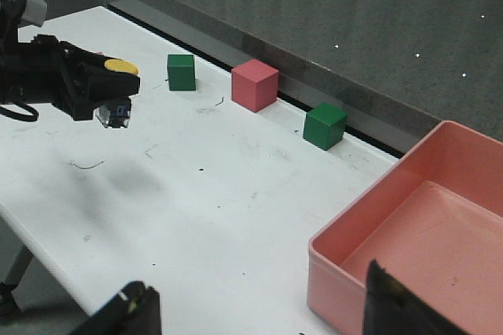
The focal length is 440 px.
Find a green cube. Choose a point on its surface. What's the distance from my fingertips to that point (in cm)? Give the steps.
Where the fingertips would meet: at (262, 309), depth ≈ 11.7 cm
Green cube: at (326, 120), depth ≈ 67.2 cm
Ahead = object depth - fingertip depth = 67.2 - 11.7 = 55.5 cm
Right of the fingertips ≈ 11.2 cm
Down from the fingertips ≈ -13.8 cm
Straight-line distance = sqrt(ahead^2 + right^2 + down^2) = sqrt(55.5^2 + 11.2^2 + (-13.8)^2) = 58.3 cm
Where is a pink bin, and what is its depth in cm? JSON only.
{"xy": [447, 222], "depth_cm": 58.6}
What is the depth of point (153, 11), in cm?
94.8
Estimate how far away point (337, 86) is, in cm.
69.7
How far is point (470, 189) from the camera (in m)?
0.608
